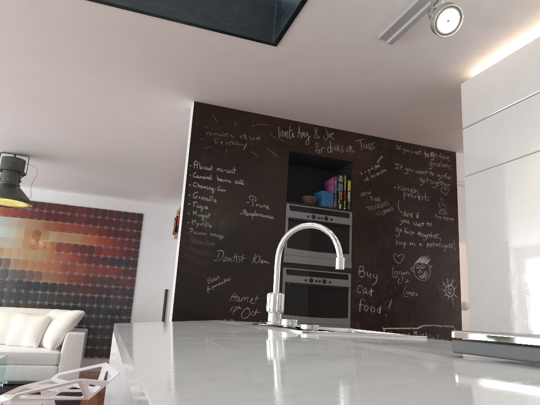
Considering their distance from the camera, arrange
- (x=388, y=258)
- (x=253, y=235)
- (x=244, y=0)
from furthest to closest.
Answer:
(x=388, y=258)
(x=253, y=235)
(x=244, y=0)

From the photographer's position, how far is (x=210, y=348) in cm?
90

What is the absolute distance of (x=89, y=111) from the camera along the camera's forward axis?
3.93 m

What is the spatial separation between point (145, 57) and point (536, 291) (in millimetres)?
2606

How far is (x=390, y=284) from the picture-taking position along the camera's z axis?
3.86 meters

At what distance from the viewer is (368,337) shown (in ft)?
4.27

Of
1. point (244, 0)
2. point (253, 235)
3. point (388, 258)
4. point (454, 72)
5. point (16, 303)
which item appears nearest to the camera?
point (244, 0)

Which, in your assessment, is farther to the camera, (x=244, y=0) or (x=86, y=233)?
(x=86, y=233)

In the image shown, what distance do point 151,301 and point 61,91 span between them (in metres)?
4.17

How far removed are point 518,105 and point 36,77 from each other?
10.4 feet

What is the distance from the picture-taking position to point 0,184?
197 inches

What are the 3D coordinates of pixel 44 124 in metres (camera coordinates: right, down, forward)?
(-2.07, -0.71, 4.28)

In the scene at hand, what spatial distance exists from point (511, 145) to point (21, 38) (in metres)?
2.94

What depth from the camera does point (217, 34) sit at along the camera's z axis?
107 inches

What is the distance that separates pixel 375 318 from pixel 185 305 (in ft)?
5.02

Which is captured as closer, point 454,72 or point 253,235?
point 454,72

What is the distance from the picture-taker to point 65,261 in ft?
22.1

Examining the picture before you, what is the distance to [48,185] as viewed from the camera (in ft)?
21.6

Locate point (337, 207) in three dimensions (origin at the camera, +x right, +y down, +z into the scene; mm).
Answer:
(556, 41, 3866)

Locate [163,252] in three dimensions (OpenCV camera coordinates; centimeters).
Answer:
(-165, 77, 723)

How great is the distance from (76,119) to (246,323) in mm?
2935

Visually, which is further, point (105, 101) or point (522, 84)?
point (105, 101)

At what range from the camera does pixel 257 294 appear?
3473 millimetres
